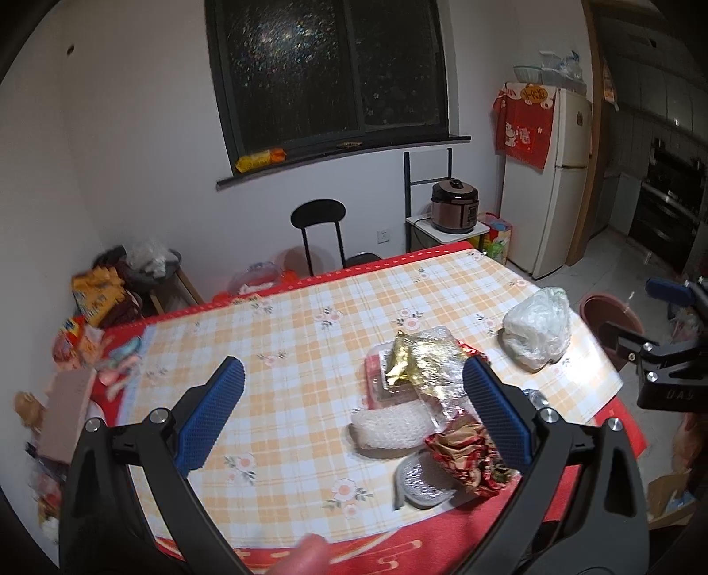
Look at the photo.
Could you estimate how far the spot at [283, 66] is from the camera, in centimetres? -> I'd say 104.6cm.
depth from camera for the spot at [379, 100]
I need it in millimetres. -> It's 1366mm away.
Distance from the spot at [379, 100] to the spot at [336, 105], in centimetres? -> That's roughly 28.5cm.
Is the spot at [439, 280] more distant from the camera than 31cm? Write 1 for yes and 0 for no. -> 1
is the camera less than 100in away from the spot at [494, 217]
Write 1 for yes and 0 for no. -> 1
